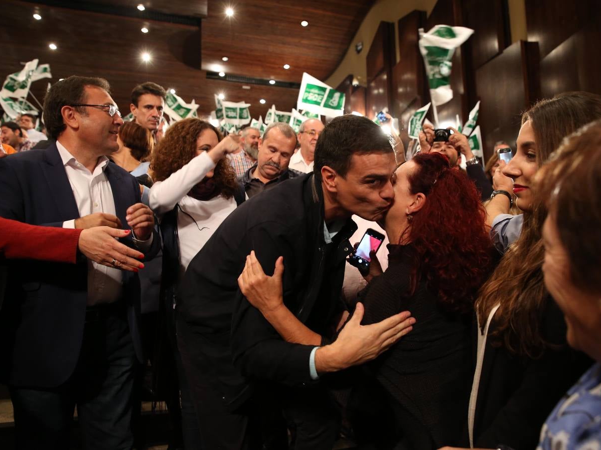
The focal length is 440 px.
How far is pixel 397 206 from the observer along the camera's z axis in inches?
64.0

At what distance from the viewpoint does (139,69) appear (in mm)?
10674

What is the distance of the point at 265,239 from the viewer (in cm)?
139

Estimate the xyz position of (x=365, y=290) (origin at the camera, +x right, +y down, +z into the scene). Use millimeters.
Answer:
(211, 213, 1428)

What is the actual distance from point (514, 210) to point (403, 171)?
829 millimetres

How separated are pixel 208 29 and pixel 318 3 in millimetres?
2340

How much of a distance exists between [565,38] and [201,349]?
5.10m

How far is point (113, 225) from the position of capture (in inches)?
64.4

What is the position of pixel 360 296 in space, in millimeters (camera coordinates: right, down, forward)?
(200, 238, 1465)

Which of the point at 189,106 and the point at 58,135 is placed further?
the point at 189,106

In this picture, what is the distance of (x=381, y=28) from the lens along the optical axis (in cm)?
855

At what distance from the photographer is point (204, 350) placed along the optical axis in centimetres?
166

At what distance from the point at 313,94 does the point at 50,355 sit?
400 cm

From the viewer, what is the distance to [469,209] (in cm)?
143

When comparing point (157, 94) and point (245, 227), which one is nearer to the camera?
point (245, 227)

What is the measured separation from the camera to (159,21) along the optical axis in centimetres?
884

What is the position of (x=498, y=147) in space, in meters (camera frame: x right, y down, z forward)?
(1.59, -0.63, 3.52)

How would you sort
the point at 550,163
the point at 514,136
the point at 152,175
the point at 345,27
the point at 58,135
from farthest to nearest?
the point at 345,27 → the point at 514,136 → the point at 152,175 → the point at 58,135 → the point at 550,163

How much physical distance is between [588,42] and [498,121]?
149cm

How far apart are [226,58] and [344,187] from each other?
9806 mm

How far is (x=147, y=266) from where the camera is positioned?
7.41 feet

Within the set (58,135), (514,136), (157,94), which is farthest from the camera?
(514,136)

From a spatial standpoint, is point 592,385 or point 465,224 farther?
point 465,224
